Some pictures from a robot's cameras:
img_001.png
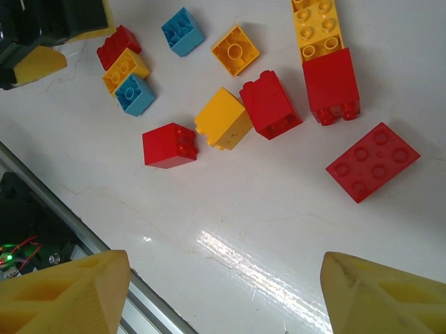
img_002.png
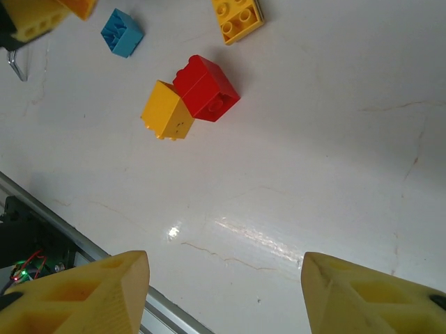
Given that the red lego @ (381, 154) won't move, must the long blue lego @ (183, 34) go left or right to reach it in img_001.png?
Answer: Right
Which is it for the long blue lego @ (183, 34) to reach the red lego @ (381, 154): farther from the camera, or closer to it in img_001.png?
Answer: Closer
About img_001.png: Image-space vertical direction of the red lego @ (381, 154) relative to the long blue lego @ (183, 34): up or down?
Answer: Down
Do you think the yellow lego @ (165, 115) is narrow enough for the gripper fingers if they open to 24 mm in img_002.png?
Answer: Nope
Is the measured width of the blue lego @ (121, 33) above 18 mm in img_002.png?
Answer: Yep
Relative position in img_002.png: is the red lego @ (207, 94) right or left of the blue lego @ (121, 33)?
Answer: Right
